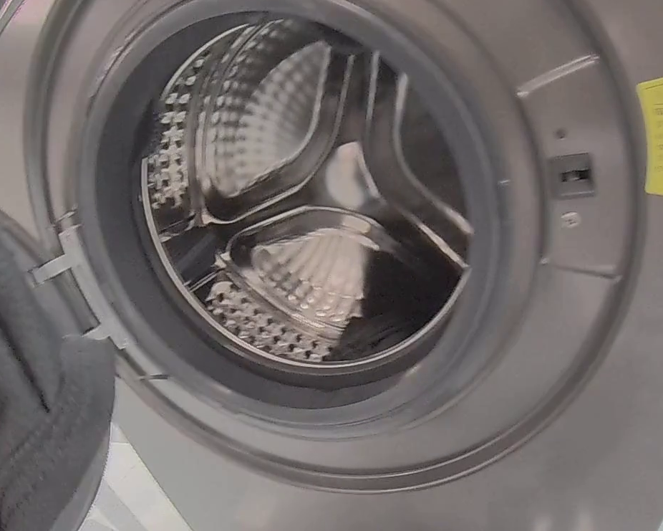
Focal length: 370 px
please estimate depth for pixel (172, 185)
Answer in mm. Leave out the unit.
533
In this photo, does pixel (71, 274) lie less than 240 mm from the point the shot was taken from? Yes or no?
No
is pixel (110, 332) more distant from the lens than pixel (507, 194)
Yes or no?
Yes
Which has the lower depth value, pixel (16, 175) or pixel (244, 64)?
pixel (16, 175)
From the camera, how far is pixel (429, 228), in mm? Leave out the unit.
497
